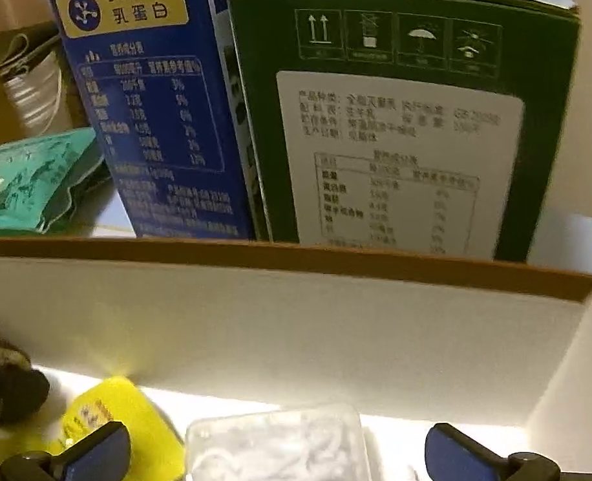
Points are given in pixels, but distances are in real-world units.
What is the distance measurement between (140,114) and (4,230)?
227 mm

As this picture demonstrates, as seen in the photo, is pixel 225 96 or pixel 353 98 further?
pixel 225 96

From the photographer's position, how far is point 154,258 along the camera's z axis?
0.608 feet

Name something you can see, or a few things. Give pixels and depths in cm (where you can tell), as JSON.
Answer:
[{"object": "green carton", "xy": [401, 123], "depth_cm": 17.0}, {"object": "dark purple wrapped snack", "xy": [4, 366], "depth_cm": 22.7}, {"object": "tall blue milk carton", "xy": [149, 58], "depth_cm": 20.0}, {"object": "teal rice bag", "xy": [15, 187], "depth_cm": 36.5}, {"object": "yellow packet", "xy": [137, 434]}, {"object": "shallow brown-rimmed white box", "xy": [279, 317], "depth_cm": 19.2}]

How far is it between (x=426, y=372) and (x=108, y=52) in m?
0.205

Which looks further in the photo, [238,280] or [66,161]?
[66,161]

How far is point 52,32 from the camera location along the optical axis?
1182 mm

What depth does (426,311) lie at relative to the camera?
17.2 centimetres

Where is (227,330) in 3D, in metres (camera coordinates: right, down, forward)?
(-0.030, 0.038, 0.204)

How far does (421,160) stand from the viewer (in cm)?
17.8

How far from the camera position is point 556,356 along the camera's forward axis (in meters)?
0.172

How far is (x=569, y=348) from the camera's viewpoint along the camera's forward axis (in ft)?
0.543

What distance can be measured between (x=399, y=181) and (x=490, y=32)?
7.2cm

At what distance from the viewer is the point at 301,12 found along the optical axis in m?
0.155

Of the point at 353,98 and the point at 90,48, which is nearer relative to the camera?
the point at 353,98

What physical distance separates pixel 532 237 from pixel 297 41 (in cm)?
11.8

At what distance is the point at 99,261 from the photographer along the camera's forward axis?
0.192 meters

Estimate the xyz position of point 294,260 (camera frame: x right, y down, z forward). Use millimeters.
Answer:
(-1, 7, 172)
